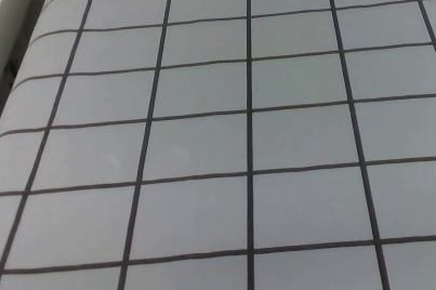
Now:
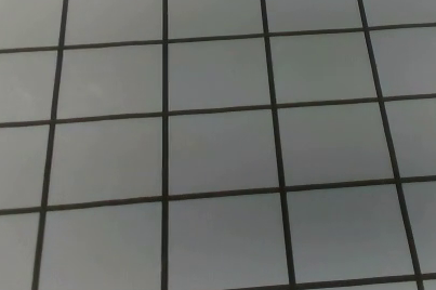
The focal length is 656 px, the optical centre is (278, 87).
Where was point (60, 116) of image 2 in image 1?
[145, 178]
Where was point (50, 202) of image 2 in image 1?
[132, 257]
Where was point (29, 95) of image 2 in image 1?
[117, 161]
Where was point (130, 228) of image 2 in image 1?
[214, 281]
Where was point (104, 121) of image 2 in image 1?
[189, 181]
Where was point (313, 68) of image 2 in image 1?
[401, 129]
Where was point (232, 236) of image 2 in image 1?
[324, 289]
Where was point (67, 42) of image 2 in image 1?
[155, 115]
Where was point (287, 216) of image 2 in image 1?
[384, 269]
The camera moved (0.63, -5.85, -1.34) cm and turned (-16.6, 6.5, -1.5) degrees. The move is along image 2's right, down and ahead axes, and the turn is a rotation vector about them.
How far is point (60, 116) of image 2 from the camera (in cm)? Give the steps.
Match in image 1: (145, 178)
Lens distortion: small
Without the rotation = (145, 178) rotated by (16.6, -6.5, 1.5) degrees = (64, -18)
Parallax in y = -18 − 116 = -134 px
Pixels from centre = -18 − 87 = -105 px
Depth = (focal length × move down − pixels from centre × move ahead) ÷ parallax = (656 × (-5.85) − (-105) × (-1.34)) ÷ (-134) = (-3837.6 − 140.7) ÷ (-134) = -3978.3 ÷ (-134) = 29.7 cm
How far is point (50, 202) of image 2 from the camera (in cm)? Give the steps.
Match in image 1: (132, 257)
Lens distortion: small
Without the rotation = (132, 257) rotated by (16.6, -6.5, 1.5) degrees = (55, 61)
Parallax in y = 61 − 202 = -141 px
Pixels from centre = 61 − 87 = -26 px
Depth = (focal length × move down − pixels from centre × move ahead) ÷ parallax = (656 × (-5.85) − (-26) × (-1.34)) ÷ (-141) = (-3837.6 − 34.84) ÷ (-141) = -3872.44 ÷ (-141) = 27.5 cm
